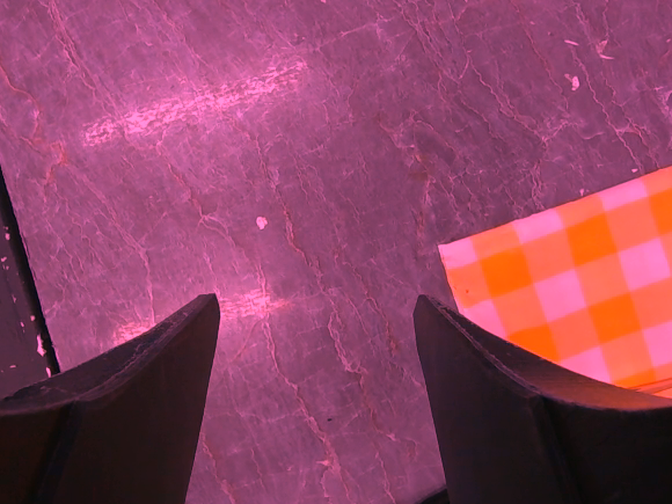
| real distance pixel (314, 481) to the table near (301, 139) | 8.5 in |
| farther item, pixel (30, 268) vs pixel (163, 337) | pixel (30, 268) |
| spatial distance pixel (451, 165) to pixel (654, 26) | 5.5 in |
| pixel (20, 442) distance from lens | 2.0 in |
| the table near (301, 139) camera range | 10.6 in |
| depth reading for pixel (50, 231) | 10.8 in |
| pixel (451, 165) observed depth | 10.7 in |
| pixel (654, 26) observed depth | 10.4 in |
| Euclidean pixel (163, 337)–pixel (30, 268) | 9.1 in |
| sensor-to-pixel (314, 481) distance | 11.4 in |
